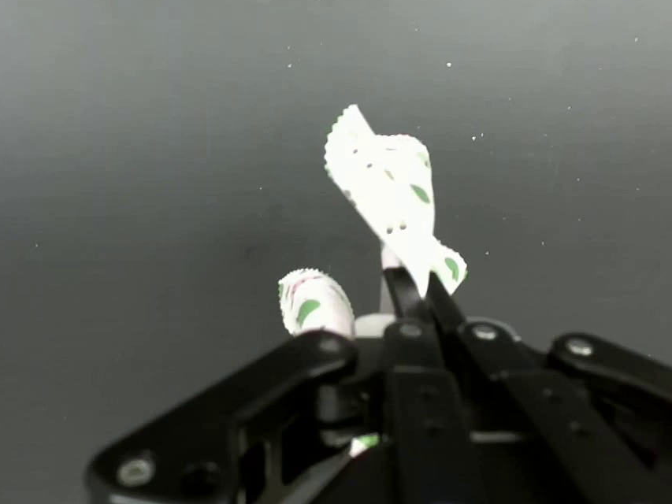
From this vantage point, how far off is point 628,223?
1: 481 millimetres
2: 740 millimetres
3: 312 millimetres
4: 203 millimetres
1
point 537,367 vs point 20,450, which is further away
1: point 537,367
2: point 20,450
2
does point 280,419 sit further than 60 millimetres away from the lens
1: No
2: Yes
2
